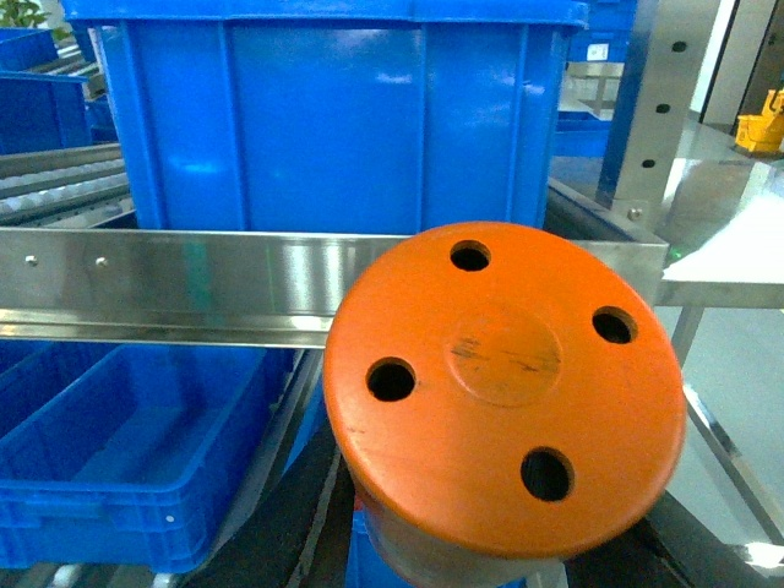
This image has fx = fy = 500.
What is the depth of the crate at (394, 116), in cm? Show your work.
Actual size ≈ 30.7 cm
Edge pixels: (116, 116), (554, 116)
Size in the image = 554 - 116 = 438 px
Distance from the camera = focal length × actual size / size in the image = 500 × 30.7 / 438 = 35.0 cm
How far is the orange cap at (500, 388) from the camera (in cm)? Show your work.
Actual size ≈ 4.7 cm
Edge pixels: (332, 330), (679, 451)
Size in the image = √((679 - 332)² + (451 - 330)²) = 367 px
Distance from the camera = focal length × actual size / size in the image = 500 × 4.7 / 367 = 6.4 cm
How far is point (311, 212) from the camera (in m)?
0.372
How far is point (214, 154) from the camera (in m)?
0.357
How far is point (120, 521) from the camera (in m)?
0.683
